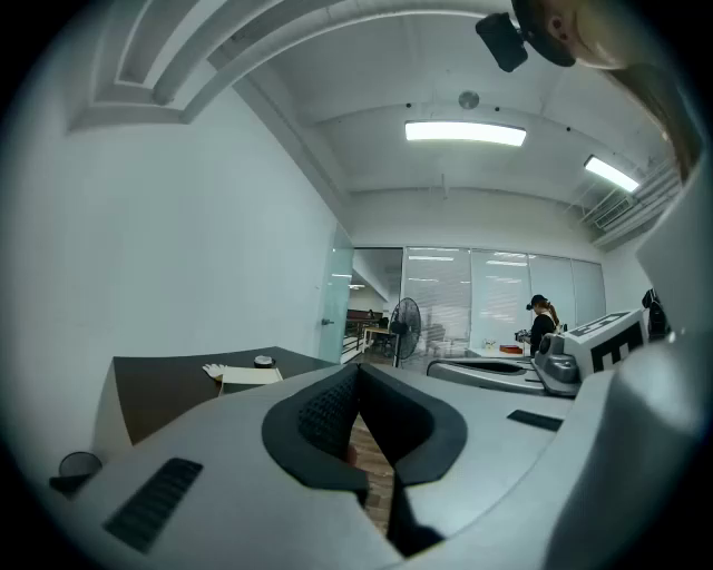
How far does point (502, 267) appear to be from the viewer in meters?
2.54

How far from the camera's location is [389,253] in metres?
3.29

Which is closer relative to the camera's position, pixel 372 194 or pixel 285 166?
pixel 285 166

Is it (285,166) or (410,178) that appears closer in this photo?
(285,166)

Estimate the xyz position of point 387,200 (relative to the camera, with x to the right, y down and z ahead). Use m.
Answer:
(0.602, -1.758, 3.259)

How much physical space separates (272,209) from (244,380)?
4.341 ft

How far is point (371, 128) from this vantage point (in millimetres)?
1871

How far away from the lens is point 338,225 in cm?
259.3

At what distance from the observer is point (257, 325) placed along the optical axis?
1275mm

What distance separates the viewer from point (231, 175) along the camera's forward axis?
0.87 metres

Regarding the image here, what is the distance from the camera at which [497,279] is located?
254.5 cm

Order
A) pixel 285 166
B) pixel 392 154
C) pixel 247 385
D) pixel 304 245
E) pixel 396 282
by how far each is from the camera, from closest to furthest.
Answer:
pixel 247 385 → pixel 285 166 → pixel 304 245 → pixel 392 154 → pixel 396 282

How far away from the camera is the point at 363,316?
13.668 feet

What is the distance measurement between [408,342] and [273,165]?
8.460 ft

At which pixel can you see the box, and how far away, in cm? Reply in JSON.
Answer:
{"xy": [251, 379], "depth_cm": 58.9}

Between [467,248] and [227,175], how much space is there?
3467 mm

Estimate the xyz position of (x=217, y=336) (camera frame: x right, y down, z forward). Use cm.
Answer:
(-94.9, 34.9, 92.0)

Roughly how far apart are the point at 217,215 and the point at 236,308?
0.66 meters
